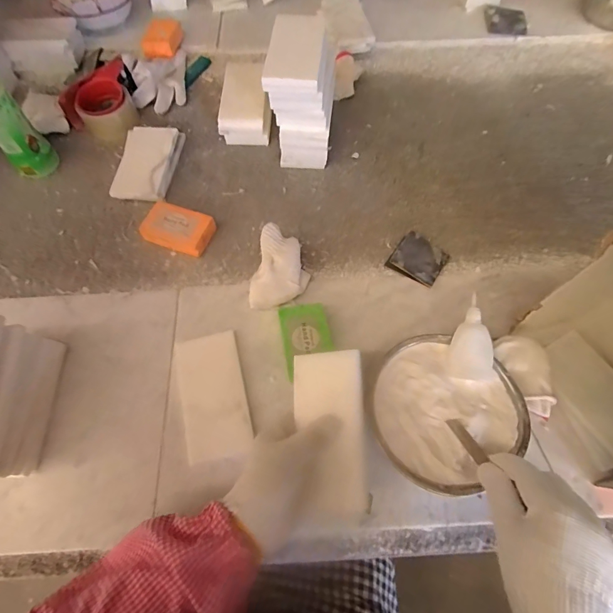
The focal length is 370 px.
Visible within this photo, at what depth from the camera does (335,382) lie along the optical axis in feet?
1.281

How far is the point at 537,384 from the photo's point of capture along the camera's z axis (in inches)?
16.38

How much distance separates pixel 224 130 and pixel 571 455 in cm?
68.7

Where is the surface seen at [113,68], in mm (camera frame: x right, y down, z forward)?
(-349, -432, 674)

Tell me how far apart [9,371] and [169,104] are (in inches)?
21.83

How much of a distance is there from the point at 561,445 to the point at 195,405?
1.401 feet

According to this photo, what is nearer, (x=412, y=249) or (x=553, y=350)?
(x=553, y=350)

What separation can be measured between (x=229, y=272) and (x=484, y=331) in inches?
13.58

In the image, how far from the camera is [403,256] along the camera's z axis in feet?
1.731

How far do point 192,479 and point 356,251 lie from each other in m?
0.372

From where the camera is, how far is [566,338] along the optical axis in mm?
461

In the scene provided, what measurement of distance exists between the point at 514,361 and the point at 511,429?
0.078 meters

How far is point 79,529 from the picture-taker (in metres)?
0.398

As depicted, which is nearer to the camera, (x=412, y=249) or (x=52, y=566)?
(x=52, y=566)

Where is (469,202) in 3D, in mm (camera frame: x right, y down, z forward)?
(264, -168, 604)

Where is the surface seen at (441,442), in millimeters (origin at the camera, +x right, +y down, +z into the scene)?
(142, 143, 392)

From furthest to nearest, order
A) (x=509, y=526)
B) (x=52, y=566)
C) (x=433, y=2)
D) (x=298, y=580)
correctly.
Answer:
(x=433, y=2) > (x=298, y=580) > (x=52, y=566) > (x=509, y=526)

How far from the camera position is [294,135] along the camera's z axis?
1.885 feet

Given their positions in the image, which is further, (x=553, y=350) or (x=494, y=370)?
(x=553, y=350)

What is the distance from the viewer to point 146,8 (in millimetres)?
844

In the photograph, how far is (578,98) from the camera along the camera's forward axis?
0.708 metres

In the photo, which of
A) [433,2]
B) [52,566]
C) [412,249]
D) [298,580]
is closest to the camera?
[52,566]

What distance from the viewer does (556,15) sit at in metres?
0.851
